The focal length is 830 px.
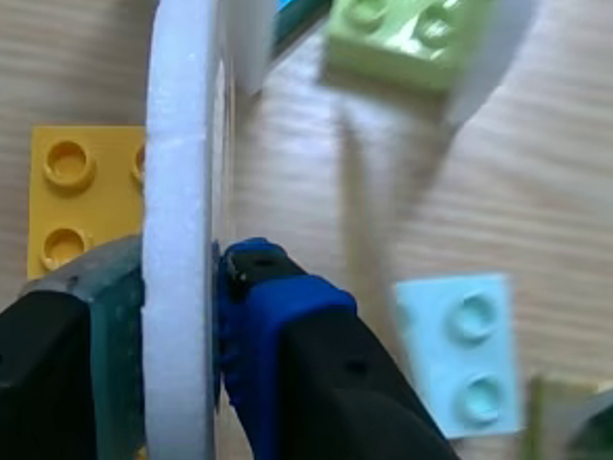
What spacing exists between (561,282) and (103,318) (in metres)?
0.142

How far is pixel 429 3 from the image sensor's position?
198mm

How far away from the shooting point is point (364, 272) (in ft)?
0.690

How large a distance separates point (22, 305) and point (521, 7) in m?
0.093

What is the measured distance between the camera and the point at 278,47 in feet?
0.714

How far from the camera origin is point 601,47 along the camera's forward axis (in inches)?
8.79

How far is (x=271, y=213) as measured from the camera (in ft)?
0.691

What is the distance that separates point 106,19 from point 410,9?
7.9 centimetres

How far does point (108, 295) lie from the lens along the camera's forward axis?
0.105 meters

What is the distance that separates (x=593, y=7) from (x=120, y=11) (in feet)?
0.415

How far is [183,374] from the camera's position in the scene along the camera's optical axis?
0.090 metres

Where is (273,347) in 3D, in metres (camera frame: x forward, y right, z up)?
(0.101, -0.004, -0.015)

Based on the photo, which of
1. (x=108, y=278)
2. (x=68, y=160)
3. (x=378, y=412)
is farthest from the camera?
(x=68, y=160)

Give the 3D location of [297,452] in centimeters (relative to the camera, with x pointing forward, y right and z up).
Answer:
(9.8, -0.1, -2.7)

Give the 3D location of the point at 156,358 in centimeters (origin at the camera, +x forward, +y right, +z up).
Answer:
(9.0, -1.7, -1.4)

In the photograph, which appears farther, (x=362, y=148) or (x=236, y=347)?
(x=362, y=148)

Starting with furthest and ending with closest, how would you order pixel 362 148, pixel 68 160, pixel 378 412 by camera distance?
pixel 362 148 → pixel 68 160 → pixel 378 412

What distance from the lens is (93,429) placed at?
0.338 feet

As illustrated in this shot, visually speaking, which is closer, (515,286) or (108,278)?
(108,278)

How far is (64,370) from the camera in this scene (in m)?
0.094

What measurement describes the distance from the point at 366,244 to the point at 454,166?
1.22 inches

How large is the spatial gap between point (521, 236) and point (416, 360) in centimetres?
4.7

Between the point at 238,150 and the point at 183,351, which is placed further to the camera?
the point at 238,150
